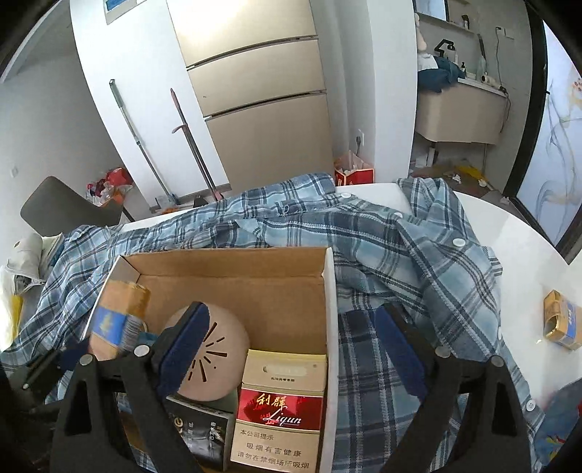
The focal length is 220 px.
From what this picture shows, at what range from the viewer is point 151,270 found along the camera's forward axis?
22.5cm

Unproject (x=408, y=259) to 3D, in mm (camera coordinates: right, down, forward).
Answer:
(98, 14, 166)

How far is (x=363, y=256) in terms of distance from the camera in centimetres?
19.7

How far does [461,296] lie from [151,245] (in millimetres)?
337

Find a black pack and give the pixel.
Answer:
[204, 433]

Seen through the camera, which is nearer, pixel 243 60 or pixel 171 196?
pixel 243 60

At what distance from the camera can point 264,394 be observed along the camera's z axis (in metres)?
0.12

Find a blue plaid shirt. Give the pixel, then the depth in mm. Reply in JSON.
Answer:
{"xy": [400, 247], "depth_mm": 175}

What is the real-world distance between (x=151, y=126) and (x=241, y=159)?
33.90 inches

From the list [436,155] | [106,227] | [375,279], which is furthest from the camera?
[436,155]

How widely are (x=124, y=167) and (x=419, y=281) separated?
11.126 feet

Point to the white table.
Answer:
(527,237)

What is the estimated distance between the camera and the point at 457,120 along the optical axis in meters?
0.86

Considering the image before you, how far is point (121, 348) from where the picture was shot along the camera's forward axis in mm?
116

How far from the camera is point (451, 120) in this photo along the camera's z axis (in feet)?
2.83

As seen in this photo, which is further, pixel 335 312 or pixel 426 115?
pixel 426 115

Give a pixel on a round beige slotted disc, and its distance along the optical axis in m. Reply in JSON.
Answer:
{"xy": [215, 357], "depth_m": 0.141}

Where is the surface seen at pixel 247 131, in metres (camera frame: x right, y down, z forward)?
(-0.184, -0.478, 0.865)

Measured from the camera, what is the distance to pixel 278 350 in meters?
0.16

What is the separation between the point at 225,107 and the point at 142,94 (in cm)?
83.8

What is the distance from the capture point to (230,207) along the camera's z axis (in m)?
0.29
